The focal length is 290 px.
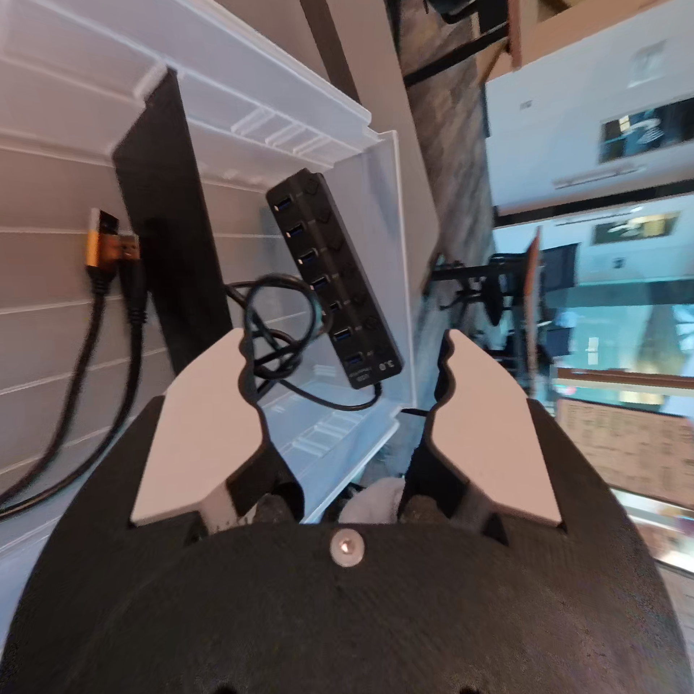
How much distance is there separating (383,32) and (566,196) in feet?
15.782

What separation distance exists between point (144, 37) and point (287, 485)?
0.508ft

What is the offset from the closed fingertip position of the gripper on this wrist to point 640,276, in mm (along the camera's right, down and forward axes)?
(4290, -1020, 4113)

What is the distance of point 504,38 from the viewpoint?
4.214ft

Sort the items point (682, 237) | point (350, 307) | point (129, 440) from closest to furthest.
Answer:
point (129, 440) < point (350, 307) < point (682, 237)

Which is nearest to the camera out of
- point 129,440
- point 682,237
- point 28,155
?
point 129,440

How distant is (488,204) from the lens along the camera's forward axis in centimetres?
403.0

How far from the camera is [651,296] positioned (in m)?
4.060

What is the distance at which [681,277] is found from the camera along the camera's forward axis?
4.049 meters

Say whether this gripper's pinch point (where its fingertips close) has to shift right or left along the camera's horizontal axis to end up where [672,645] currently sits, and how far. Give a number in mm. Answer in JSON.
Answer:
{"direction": "right", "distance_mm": 48}

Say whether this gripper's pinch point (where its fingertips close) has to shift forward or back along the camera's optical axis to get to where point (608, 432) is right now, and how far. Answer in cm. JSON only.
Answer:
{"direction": "forward", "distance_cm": 75.6}

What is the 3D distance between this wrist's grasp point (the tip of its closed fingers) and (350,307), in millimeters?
85

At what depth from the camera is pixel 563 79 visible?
309.9 cm

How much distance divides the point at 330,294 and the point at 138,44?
15.4cm

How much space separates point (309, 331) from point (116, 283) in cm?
11.3

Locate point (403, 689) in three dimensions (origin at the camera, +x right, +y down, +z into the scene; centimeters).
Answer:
(0.7, 4.3, 3.7)

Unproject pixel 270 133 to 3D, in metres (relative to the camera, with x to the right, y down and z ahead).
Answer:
(-0.044, -0.123, 0.167)

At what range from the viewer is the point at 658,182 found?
3.418 m

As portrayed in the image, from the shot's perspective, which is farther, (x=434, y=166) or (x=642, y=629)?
(x=434, y=166)

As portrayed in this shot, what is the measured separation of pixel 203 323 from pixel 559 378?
184.02 inches

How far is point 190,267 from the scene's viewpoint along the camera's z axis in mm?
141

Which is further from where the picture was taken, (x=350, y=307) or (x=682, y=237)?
(x=682, y=237)

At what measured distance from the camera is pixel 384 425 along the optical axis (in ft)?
0.733

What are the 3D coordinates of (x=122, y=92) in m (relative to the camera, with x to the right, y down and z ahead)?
(-0.092, -0.104, 0.119)

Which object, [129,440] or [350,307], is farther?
[350,307]

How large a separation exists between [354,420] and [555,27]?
5.273 meters

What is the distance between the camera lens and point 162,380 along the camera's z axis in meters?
0.183
